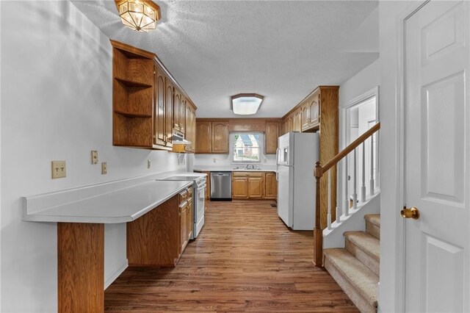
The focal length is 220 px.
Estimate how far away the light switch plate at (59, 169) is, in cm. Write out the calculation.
Edges: (58, 160), (58, 178)
True span: about 12.6 cm
Span in the image = 178 - 160 = 18 px
Depth = focal length * true span / span in the image = 220 * 12.6 / 18 = 154.0 cm
